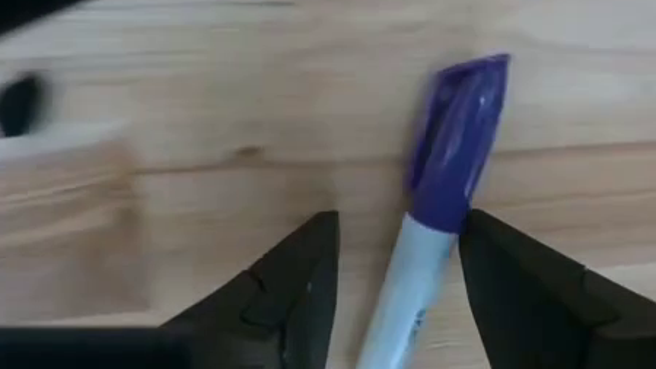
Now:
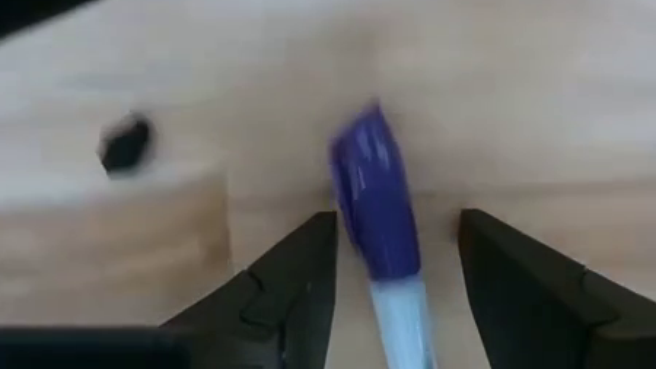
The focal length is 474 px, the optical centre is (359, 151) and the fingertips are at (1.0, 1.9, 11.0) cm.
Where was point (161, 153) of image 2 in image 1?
[54, 114]
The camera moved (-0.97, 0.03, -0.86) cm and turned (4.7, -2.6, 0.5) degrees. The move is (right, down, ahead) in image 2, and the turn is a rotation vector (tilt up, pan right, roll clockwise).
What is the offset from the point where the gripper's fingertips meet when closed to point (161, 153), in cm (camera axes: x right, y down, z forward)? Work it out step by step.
Same point in image 1: (54, 114)
Lens distortion: small
Corrected for the turn = (54, 114) rotated by (-4.7, 2.6, -0.5) degrees = (84, 156)
Disparity in x = 84 − 161 = -77 px
Pixels from centre = 84 − 359 = -275 px
Depth = (focal length × move right − pixels from centre × move ahead) / disparity = (474 × (-0.97) − (-275) × (-0.86)) / (-77) = (-459.78 − 236.5) / (-77) = -696.28 / (-77) = 9.0 cm
Right of the camera = (x − centre x) × depth / focal length = (161 − 359) × 9.0 / 474 = -3.8 cm
Down from the camera = (y − centre y) × depth / focal length = (153 − 151) × 9.0 / 474 = 0.0 cm
From the fingertips = (right, down, depth) − fingertips = (-3.8, 0.0, 9.0) − (1.0, 1.9, 11.0) = (-4.8, -1.9, -2.0) cm
Would closing now pinch that exact spot? no
